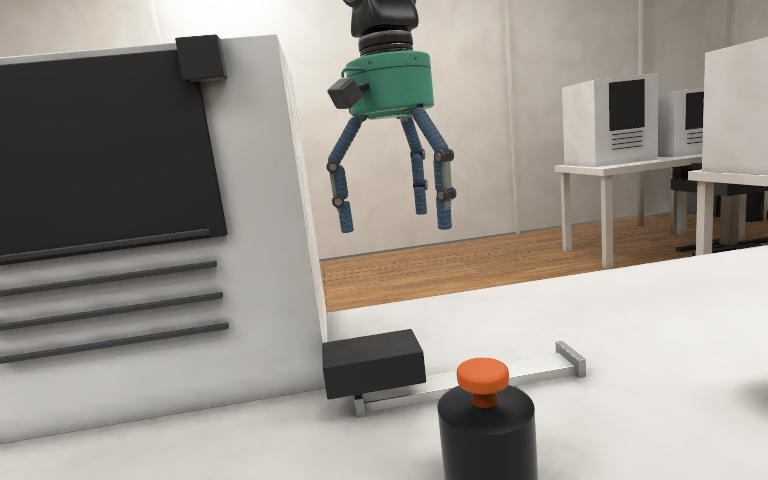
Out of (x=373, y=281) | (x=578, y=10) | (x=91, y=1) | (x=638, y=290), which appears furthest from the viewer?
(x=578, y=10)

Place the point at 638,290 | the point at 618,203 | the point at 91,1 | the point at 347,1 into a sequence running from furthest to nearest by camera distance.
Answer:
the point at 618,203 > the point at 91,1 > the point at 638,290 > the point at 347,1

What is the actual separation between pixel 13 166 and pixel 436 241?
446.0 cm

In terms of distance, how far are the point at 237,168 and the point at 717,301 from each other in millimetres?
859

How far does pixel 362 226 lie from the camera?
188.23 inches

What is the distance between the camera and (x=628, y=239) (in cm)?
418.5

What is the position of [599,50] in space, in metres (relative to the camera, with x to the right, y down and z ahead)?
(2.209, -1.942, 4.773)

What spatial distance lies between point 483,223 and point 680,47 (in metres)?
2.759

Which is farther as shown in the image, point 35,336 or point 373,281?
point 373,281

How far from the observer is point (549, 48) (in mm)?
4700

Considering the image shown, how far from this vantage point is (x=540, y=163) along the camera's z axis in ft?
16.120

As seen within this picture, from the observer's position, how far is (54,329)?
2.057 ft

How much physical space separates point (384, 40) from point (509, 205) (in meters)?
4.639

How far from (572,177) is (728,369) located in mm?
4710

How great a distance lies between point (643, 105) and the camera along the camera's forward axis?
11.123ft

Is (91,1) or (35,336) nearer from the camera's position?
(35,336)

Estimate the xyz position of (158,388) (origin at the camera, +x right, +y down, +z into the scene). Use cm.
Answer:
(-32.0, 21.1, 66.2)

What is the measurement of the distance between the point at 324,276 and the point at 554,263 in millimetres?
1933

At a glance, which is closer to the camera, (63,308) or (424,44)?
(63,308)

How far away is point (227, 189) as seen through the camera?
624 mm

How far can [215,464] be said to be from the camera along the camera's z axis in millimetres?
551

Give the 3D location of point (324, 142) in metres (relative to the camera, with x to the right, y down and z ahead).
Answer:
(-0.584, -0.957, 4.573)

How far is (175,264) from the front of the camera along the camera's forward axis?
2.076 feet
